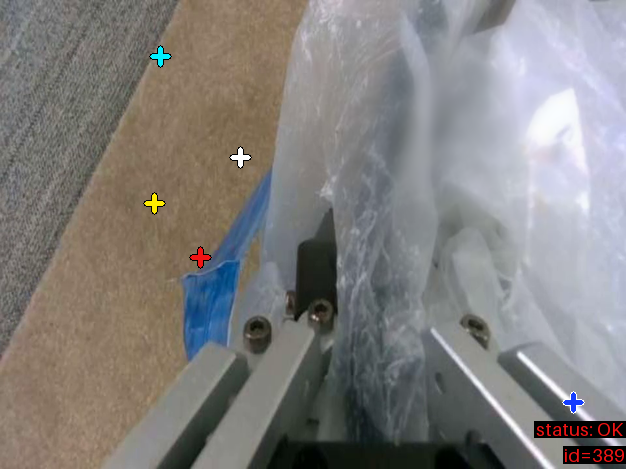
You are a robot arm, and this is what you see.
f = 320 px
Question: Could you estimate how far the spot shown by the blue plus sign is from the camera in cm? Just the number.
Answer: 6.9

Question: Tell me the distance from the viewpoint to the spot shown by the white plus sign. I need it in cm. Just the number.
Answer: 42.1

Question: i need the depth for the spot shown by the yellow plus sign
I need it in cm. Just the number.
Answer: 40.6

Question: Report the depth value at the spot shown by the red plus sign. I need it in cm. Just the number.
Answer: 39.5

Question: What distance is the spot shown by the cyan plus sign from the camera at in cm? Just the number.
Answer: 44.3

